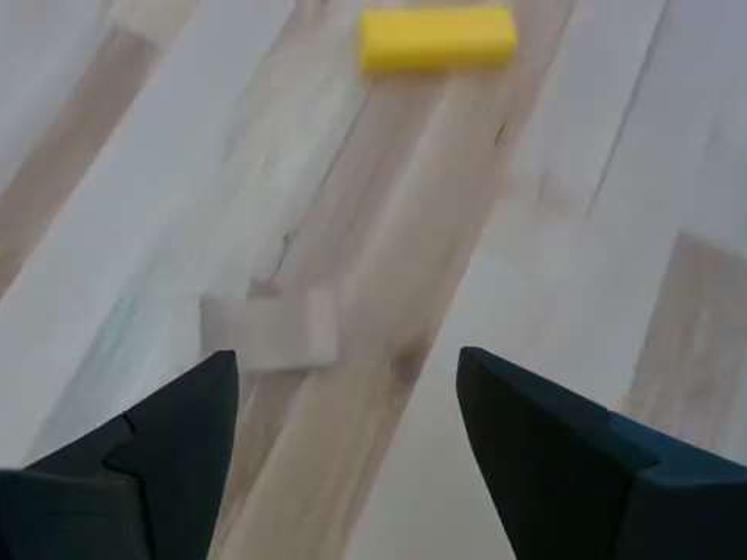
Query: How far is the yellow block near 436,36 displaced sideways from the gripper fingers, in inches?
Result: Right by 2.1in.
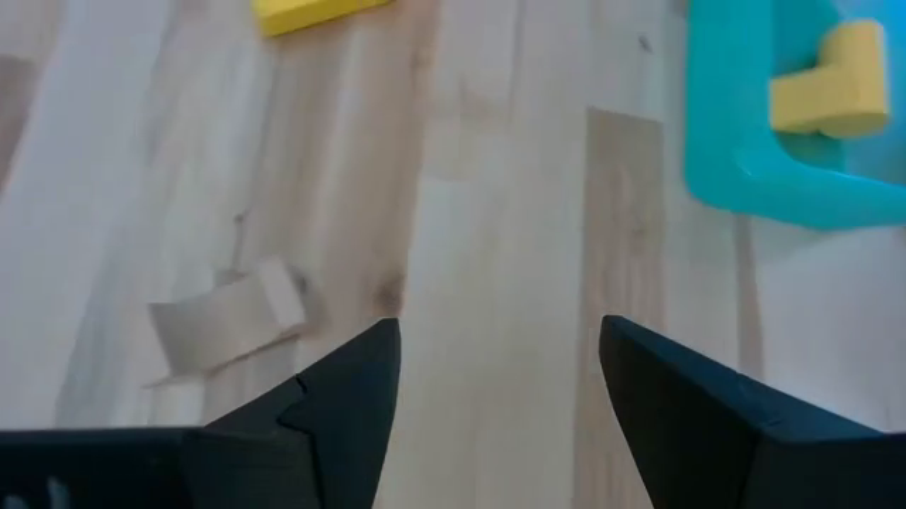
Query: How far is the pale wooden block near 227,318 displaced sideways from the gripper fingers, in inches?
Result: Left by 4.3in.
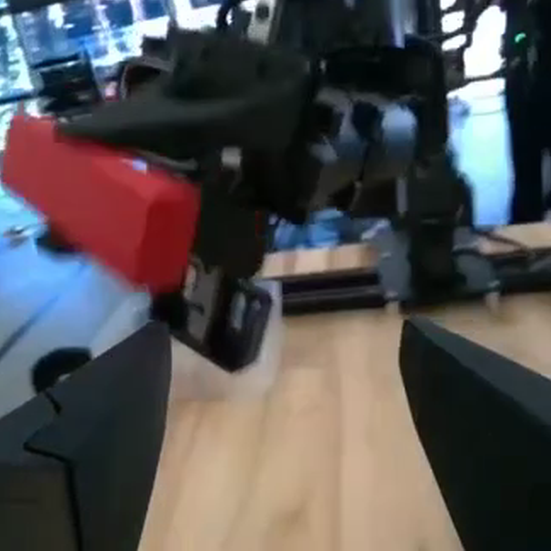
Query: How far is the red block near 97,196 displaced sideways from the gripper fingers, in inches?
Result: Left by 1.8in.
